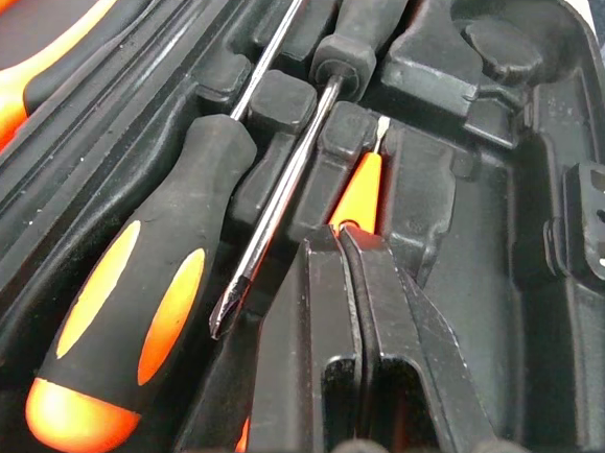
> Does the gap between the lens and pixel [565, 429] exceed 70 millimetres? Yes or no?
yes
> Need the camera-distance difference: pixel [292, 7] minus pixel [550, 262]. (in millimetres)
Pixel [292, 7] is farther by 31 millimetres.
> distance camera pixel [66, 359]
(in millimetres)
Pixel [66, 359] sits about 76 millimetres away.
